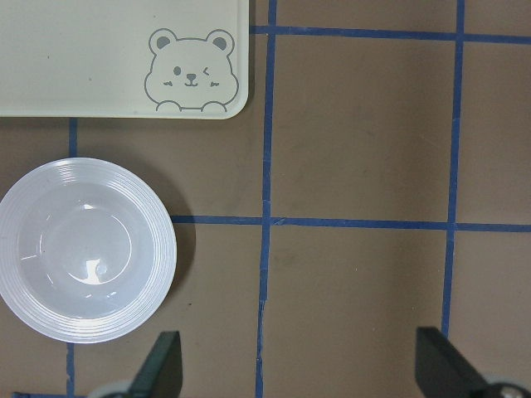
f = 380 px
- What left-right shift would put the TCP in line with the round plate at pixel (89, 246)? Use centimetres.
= 23.8 to the left
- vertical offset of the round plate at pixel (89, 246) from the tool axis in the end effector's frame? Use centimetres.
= 3.2 down
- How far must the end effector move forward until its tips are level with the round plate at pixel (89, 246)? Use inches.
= 12.7
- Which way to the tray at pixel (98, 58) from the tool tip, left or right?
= left
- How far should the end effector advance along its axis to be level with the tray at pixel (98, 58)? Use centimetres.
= 33.3
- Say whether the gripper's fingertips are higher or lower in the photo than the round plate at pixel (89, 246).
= lower
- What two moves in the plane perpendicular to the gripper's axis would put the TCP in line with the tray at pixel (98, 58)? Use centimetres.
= 22.2 to the left, 20.2 up
